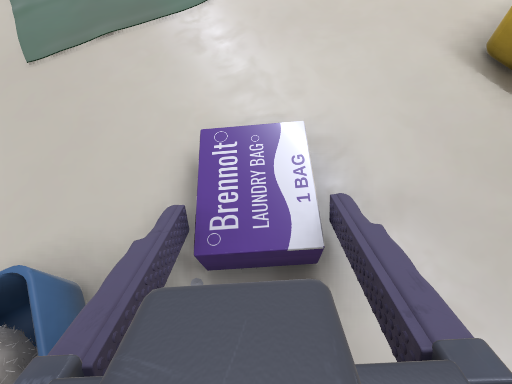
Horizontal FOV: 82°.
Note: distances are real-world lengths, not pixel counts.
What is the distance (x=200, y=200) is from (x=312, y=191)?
63mm

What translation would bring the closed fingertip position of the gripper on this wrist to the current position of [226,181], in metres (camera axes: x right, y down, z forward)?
(-0.018, -0.018, 0.003)

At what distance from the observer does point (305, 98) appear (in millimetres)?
241

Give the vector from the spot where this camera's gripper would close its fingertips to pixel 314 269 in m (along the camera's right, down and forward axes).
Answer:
(0.034, 0.034, 0.007)

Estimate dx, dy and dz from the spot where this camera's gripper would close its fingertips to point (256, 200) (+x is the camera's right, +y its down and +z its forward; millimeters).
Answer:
(-1, -7, -4)

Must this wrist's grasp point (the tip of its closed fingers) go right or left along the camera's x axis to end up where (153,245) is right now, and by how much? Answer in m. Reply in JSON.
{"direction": "left", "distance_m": 0.045}

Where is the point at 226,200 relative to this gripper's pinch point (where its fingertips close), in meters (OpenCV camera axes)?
(-0.018, -0.007, -0.003)

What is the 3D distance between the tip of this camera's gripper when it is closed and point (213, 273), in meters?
0.05

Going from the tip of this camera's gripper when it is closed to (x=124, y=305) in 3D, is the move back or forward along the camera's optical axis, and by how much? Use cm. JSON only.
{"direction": "back", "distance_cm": 7.5}

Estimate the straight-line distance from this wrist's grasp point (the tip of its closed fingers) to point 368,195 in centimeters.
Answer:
7.9

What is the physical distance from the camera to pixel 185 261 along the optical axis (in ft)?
0.60

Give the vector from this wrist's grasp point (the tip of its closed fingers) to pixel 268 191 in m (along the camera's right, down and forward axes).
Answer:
(0.006, -0.012, -0.002)

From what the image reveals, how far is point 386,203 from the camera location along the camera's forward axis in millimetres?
192

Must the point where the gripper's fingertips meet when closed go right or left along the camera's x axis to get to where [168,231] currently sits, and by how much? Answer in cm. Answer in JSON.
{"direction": "left", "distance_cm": 4.2}

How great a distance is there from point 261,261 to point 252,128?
0.08m

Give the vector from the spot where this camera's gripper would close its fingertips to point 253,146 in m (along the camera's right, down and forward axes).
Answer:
(-0.003, -0.040, 0.013)

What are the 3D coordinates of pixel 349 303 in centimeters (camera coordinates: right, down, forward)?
(5.3, 6.3, 16.5)

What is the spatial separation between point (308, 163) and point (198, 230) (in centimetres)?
7.4

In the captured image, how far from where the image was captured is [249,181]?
17.0cm

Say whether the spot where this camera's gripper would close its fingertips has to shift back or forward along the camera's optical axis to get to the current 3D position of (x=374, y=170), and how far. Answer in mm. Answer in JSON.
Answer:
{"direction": "forward", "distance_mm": 36}
